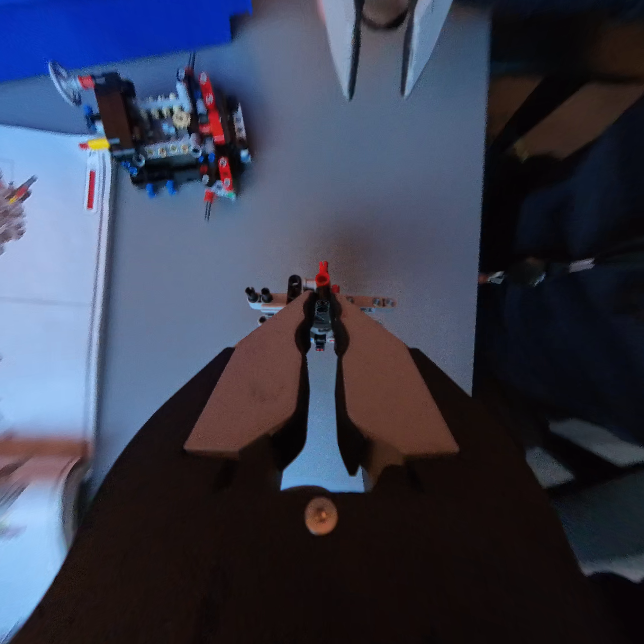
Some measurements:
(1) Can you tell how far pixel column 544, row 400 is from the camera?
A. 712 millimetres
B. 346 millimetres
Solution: B
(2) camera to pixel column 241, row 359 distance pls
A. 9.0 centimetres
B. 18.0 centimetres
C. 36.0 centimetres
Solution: A
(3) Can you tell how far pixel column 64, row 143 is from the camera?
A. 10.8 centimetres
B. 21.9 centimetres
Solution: B
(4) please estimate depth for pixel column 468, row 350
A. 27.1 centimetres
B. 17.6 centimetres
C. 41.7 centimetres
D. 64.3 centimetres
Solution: A
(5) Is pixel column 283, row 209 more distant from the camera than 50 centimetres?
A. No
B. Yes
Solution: A
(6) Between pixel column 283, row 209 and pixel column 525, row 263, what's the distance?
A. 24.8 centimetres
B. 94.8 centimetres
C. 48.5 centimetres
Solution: A
